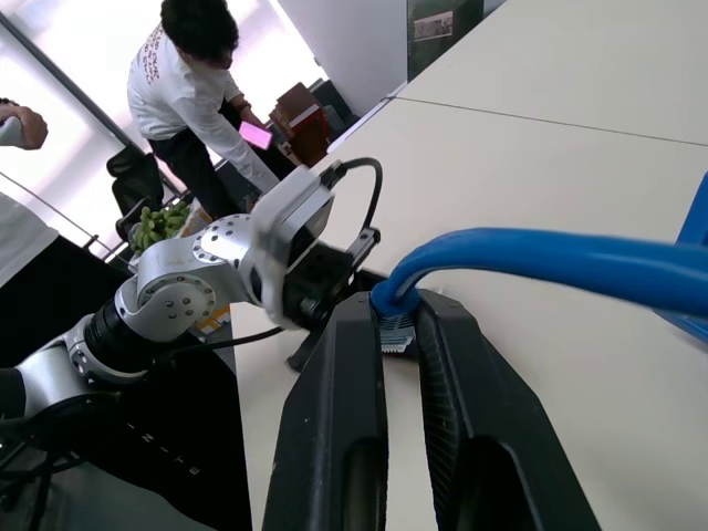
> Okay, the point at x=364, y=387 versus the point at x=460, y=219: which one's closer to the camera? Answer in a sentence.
Of the point at x=460, y=219 and the point at x=364, y=387, the one nearer the lens is the point at x=364, y=387.
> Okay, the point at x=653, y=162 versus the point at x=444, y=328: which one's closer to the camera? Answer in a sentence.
Of the point at x=444, y=328 and the point at x=653, y=162, the one nearer the lens is the point at x=444, y=328.
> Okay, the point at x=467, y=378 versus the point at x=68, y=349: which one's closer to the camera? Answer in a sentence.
Of the point at x=68, y=349 and the point at x=467, y=378, the one nearer the lens is the point at x=467, y=378.
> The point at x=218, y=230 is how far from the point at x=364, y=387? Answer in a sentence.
Taking depth into account, the point at x=364, y=387 and the point at x=218, y=230 are 26.2 centimetres apart.
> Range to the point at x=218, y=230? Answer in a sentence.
Seen from the camera, the point at x=218, y=230 lies at a depth of 30.5 centimetres.
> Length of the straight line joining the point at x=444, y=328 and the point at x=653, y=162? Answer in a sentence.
The point at x=653, y=162 lies at a distance from the point at x=444, y=328 of about 28.4 centimetres.
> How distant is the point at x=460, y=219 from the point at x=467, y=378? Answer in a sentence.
The Euclidean distance from the point at x=467, y=378 to the point at x=460, y=219 measures 31.4 centimetres.
